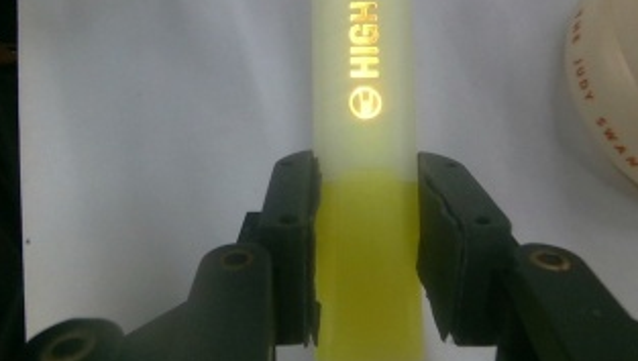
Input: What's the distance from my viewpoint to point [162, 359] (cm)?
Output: 5.9 centimeters
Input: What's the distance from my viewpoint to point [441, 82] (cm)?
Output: 16.2 centimeters
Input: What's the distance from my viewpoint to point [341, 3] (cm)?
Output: 8.7 centimeters
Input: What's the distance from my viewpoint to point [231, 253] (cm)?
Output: 6.9 centimeters
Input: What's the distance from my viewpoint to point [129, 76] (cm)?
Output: 18.1 centimeters
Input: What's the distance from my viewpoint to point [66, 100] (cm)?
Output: 18.3 centimeters
